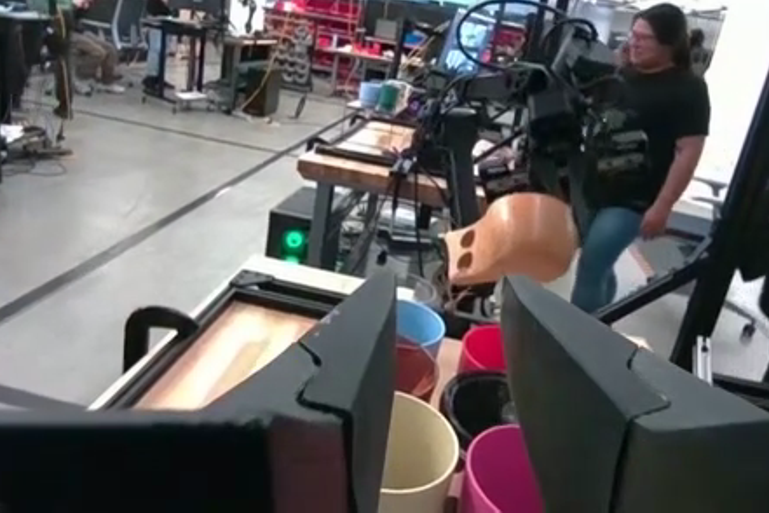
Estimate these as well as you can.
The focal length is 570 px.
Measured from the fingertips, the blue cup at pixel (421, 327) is 37.2 centimetres away.
